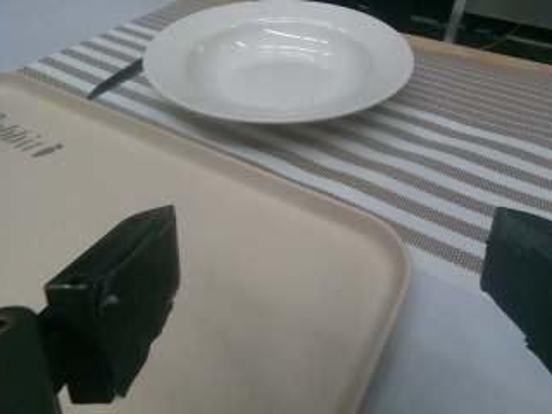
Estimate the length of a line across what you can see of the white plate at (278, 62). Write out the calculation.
Real size ~ 20.5 cm
Edge pixels: (144, 62), (413, 62)
Size in pixels = 413 - 144 = 269 px
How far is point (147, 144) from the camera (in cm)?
26.4
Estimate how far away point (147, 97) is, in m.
0.31
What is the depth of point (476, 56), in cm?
41.6
